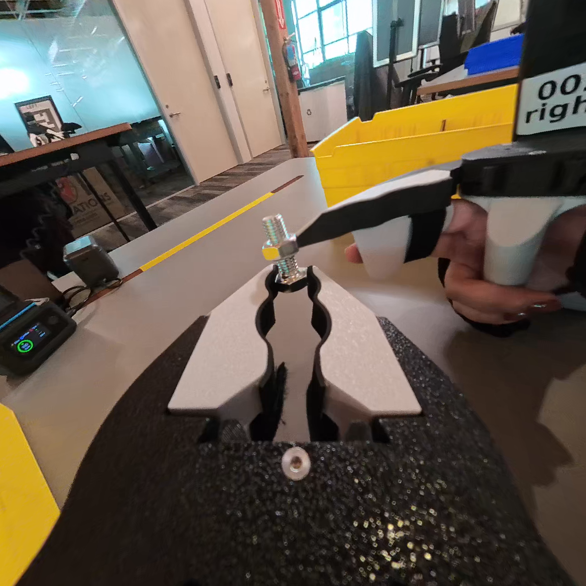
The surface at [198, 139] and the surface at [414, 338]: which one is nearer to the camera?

The surface at [414, 338]

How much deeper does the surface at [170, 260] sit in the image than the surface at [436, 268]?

15.9 centimetres

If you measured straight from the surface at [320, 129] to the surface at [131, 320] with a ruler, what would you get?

475.4 centimetres

